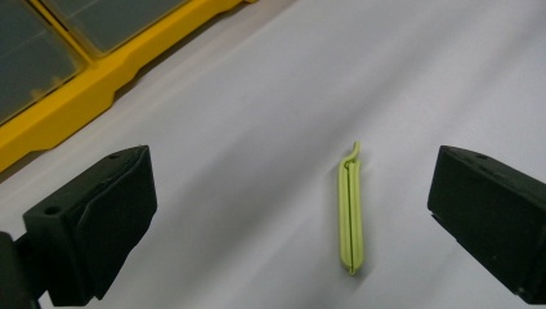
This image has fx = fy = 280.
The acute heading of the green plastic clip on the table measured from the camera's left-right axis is 84°.
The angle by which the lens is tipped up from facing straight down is 29°.
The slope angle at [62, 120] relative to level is 89°.
